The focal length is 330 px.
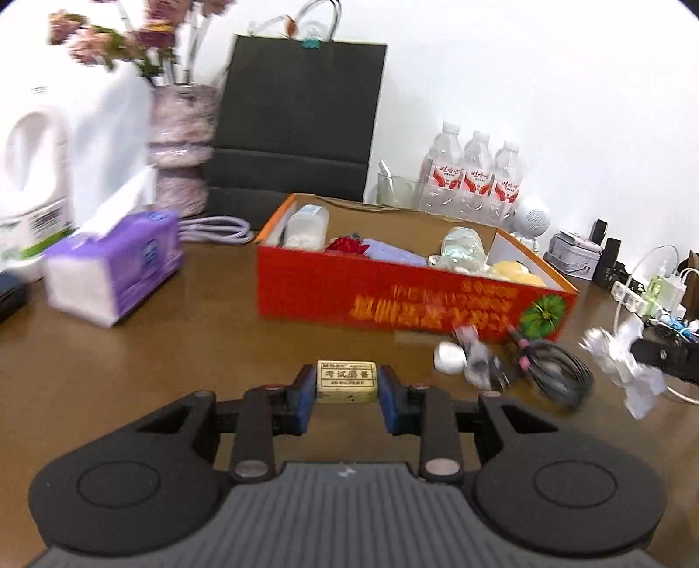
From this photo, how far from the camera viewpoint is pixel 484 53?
0.456 m

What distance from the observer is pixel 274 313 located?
287 millimetres

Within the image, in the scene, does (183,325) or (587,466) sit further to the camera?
(183,325)

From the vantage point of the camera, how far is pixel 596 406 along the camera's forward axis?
23.0 centimetres

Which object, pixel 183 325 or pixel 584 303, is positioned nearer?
pixel 183 325

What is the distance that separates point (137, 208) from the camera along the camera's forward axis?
27.2 centimetres

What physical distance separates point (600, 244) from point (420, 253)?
49.3 cm

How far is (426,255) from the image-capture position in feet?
1.615

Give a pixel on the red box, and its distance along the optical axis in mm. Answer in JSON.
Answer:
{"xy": [393, 301], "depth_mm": 281}

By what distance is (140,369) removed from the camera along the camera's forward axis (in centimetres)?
20.2

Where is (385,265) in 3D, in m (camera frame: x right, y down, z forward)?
(0.030, -0.022, 0.264)

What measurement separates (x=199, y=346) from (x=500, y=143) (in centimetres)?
61.2

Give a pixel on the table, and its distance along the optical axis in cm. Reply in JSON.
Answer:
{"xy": [196, 349], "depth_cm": 23.5}

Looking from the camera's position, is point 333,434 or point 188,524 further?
point 333,434

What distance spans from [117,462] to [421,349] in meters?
0.258

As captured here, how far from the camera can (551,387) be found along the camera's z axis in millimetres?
234

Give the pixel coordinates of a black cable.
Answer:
[555, 372]

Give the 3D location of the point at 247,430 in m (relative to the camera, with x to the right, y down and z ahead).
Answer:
(-0.025, 0.034, 0.074)

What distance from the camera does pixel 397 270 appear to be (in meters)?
0.266

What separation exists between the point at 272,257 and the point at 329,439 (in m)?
0.147

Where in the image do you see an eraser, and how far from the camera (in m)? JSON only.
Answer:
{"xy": [347, 381], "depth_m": 0.135}
